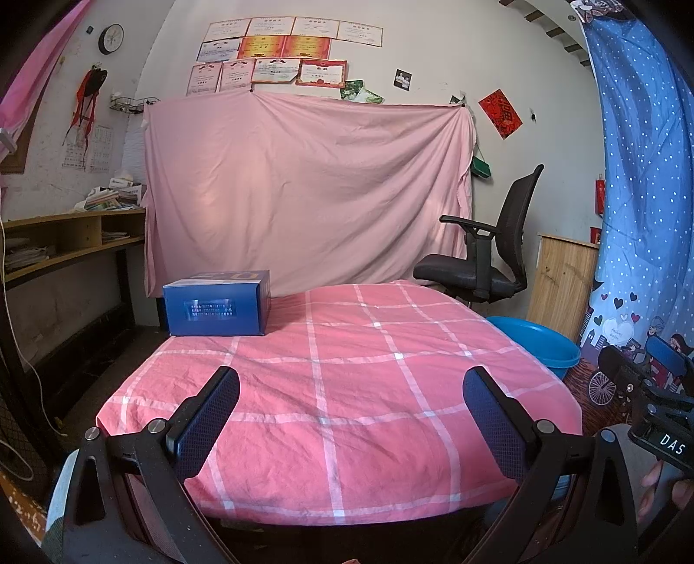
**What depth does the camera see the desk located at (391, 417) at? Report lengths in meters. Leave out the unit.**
0.227

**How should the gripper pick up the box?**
Grip opposite sides, then lift it level

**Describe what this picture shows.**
Two black gripper jaws face a surface covered in pink checked cloth with a box on it, in a room with a black office chair, a hanging pink curtain and certificates on the wall.

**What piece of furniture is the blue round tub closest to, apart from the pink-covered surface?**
The wooden cabinet

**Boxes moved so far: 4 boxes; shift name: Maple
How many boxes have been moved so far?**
4 boxes

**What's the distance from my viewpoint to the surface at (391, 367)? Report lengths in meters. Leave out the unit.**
0.300

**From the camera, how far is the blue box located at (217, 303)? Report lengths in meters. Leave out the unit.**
0.319

